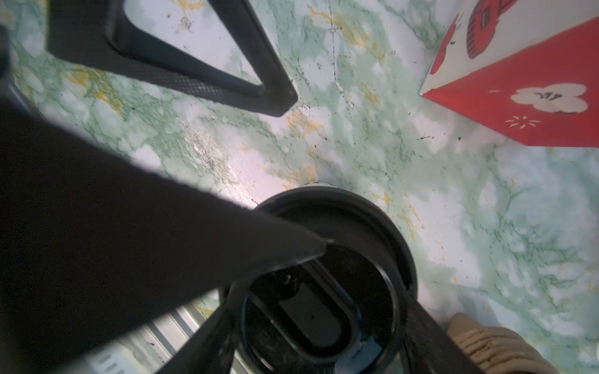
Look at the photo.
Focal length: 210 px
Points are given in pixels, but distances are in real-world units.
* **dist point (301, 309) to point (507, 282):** 24.1 centimetres.
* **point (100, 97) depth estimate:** 18.8 centimetres.
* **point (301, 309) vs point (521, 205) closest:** Point (301, 309).
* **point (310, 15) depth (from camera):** 17.6 centimetres.
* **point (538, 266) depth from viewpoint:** 20.6 centimetres.
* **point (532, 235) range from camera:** 20.1 centimetres.
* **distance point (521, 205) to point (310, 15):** 25.2 centimetres.
